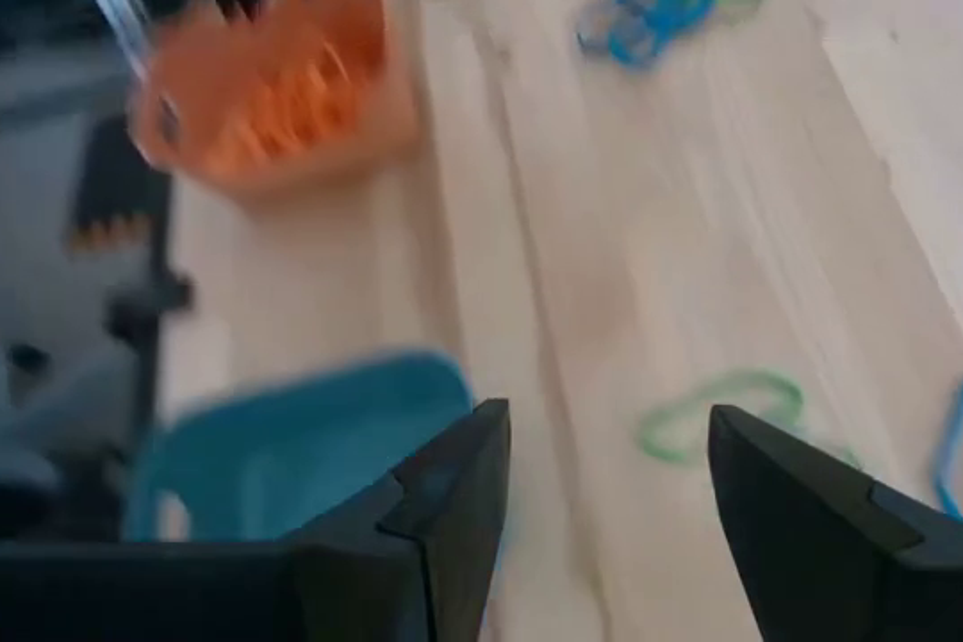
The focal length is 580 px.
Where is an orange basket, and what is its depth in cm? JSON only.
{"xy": [275, 104], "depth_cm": 36.1}
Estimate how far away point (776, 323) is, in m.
0.280
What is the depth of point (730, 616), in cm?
24.1
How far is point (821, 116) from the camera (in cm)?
31.4
